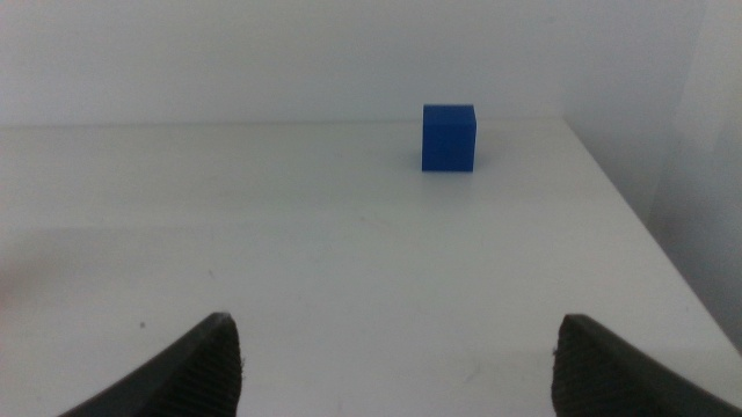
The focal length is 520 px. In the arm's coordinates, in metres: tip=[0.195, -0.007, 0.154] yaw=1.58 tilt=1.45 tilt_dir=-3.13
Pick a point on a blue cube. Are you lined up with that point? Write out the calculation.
Blue cube: pixel (448, 138)
Spot straight below the gripper: below the picture
Gap right in the picture ≈ 0.064 m
Gap up in the picture ≈ 0.385 m
Picture right, in the arm's axes = (cos(yaw), sin(yaw)) = (cos(1.58), sin(1.58)) = (-0.009, 1.000)
Picture up, in the arm's axes = (-sin(yaw), cos(yaw)) = (-1.000, -0.009)
Move = gap right × picture right + gap up × picture up = 0.064 × (-0.009, 1.000) + 0.385 × (-1.000, -0.009) = (-0.386, 0.061) m
Target = tip + move = (0.195, -0.007) + (-0.386, 0.061) = (-0.191, 0.054) m
Distance to move = √((-0.386)² + 0.061²) = 0.391 m
Lined up (within 0.02 m)? 0.391 ≥ 0.02, so no
